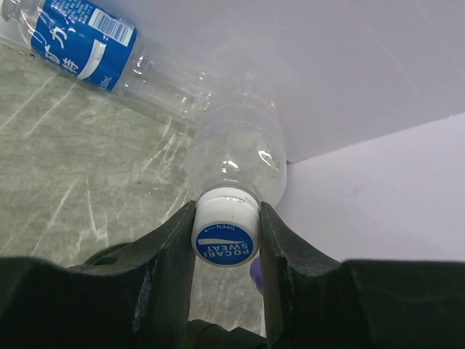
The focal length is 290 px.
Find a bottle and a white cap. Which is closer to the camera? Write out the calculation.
Bottle: at (92, 43), depth ≈ 23.1 cm
White cap: at (227, 223), depth ≈ 12.4 cm
Depths: 12.4 < 23.1
Answer: white cap
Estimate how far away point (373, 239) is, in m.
0.31
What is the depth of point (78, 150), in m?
0.26
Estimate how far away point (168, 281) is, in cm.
8.6
